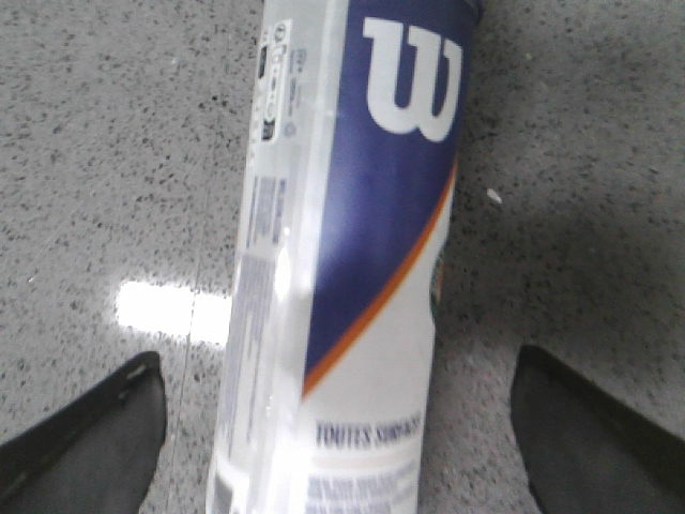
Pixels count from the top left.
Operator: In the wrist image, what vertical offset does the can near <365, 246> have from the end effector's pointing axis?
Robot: 1.5 centimetres up
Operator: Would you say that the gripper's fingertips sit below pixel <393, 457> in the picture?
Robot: no
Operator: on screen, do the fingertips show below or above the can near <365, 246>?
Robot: below
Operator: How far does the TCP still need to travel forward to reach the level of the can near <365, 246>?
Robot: 4.9 centimetres
